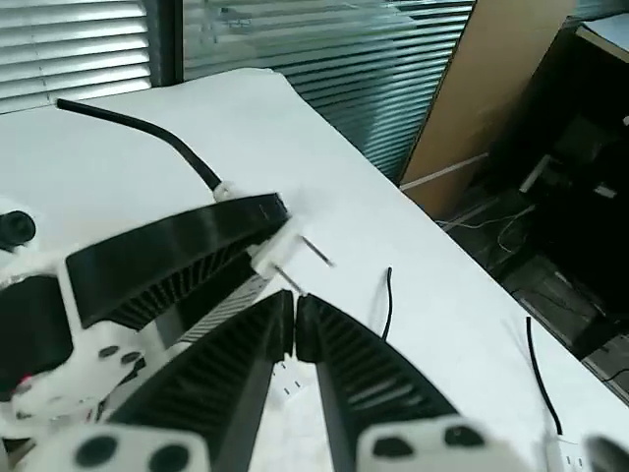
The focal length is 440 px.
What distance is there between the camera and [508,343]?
49.5cm

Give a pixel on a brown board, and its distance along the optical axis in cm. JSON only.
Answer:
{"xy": [482, 88], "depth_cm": 126.6}

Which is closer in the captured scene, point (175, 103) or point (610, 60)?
point (175, 103)

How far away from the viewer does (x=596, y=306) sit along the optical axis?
62.23 inches

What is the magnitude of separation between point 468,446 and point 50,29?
71.1 cm

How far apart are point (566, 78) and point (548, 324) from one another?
87.0 cm

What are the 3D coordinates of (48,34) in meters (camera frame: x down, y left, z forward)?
(-0.268, 0.366, 0.589)

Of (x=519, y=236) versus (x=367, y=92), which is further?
(x=519, y=236)

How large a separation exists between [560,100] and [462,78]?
74.7cm

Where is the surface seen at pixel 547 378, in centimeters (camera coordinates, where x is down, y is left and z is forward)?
(15.2, -24.0, 47.7)

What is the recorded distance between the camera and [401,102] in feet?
3.92

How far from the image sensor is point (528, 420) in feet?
1.45

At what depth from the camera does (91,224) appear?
1.620 feet

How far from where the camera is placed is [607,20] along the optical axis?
60.68 inches

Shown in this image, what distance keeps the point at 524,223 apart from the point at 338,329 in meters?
1.87

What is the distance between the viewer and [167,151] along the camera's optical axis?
590 mm

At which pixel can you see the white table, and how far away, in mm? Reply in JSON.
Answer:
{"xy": [423, 285], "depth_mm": 524}

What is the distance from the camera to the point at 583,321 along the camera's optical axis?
1.54 m
